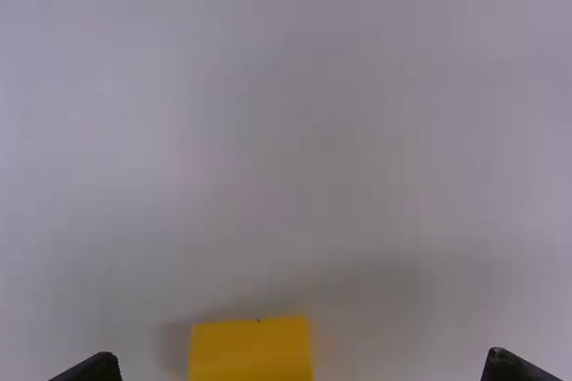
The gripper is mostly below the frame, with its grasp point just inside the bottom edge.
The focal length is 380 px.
does the gripper need to shift left to line up with the orange-yellow block at 251,375 yes
